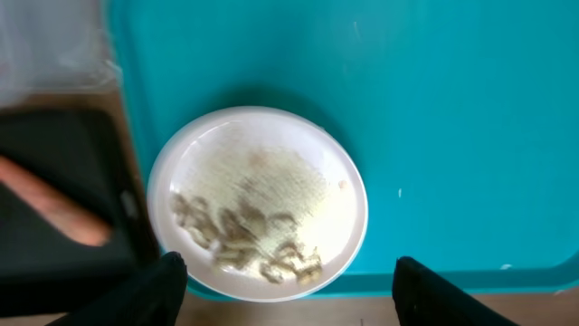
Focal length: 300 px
Operator: If the camera pans left, does the tray at 435,81 leave the frame earlier or later than whatever is at the centre right now?
Robot: earlier
Operator: If the bowl at 202,172 were pushed directly toward the centre of the photo, which way would it move in the image, left or right?
Robot: right
